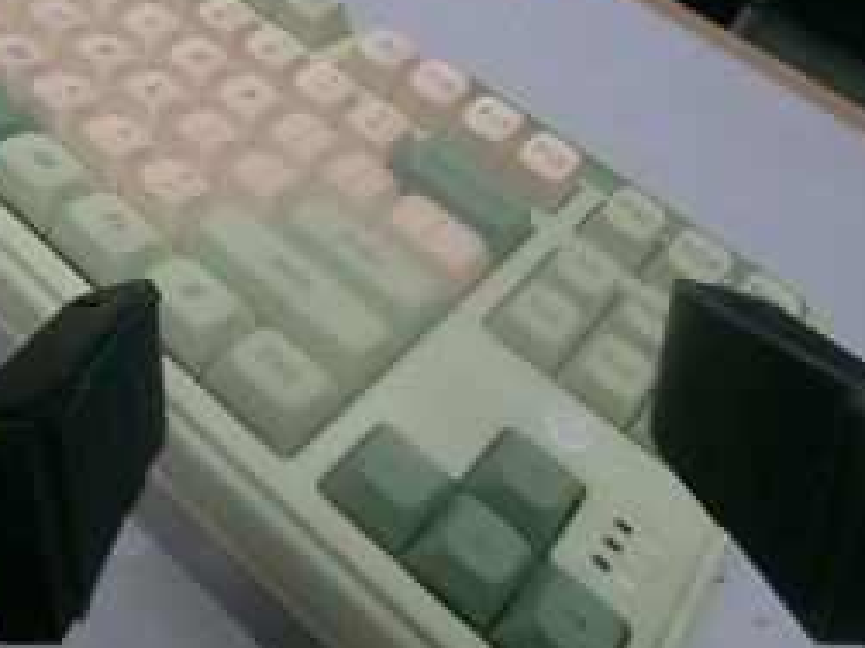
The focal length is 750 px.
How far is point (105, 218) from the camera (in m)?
0.154
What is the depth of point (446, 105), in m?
0.206
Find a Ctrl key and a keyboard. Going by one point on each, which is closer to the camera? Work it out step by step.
Ctrl key: pixel (273, 384), depth ~ 13.9 cm
Keyboard: pixel (115, 101), depth ~ 18.5 cm
Depths: 13.9 < 18.5
Closer to the camera: Ctrl key
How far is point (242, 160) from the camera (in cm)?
17.6
